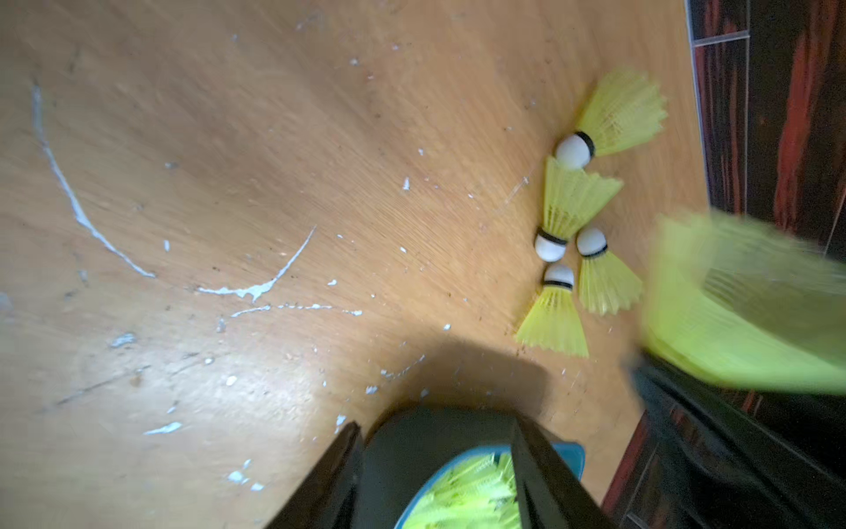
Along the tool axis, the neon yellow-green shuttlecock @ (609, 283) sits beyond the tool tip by 0.203 meters.
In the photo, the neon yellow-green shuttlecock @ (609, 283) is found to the right of the gripper.
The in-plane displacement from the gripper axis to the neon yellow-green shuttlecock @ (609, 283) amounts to 0.185 meters to the right and 0.065 meters down.
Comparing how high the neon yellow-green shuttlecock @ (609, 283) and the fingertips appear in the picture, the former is higher.
